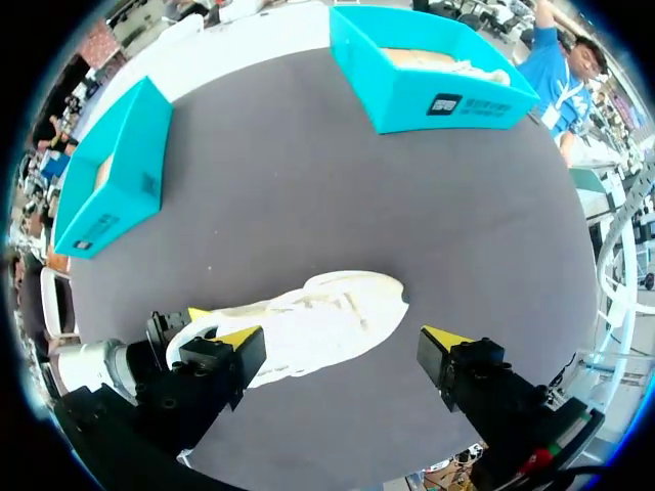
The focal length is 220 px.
pixel (354, 315) observed depth (m): 0.20
camera distance pixel (480, 167) minus pixel (394, 429) (m): 0.07
depth to pixel (198, 316) (m): 0.22
pixel (394, 429) / pixel (354, 315) distance (m): 0.24
pixel (478, 209) camera range (m): 0.31
measured depth of pixel (470, 120) (m): 0.30
pixel (416, 335) depth value (m): 0.28
